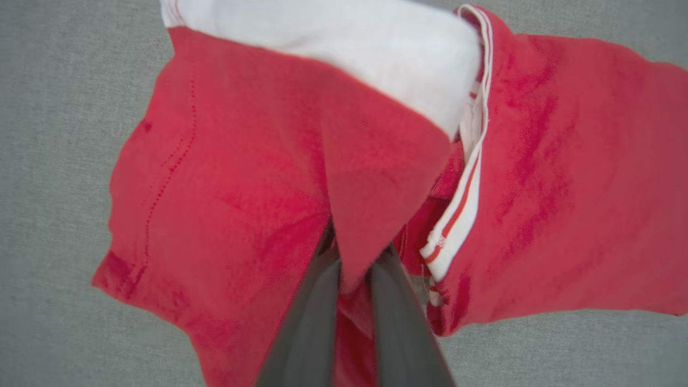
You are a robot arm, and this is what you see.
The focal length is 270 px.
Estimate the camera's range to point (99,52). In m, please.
0.168 meters

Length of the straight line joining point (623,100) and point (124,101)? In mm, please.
313 millimeters

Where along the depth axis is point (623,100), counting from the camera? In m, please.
0.155 meters

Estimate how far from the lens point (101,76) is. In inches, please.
6.6 inches

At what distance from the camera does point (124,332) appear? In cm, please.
16.7 centimeters

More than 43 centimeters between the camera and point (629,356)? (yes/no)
no

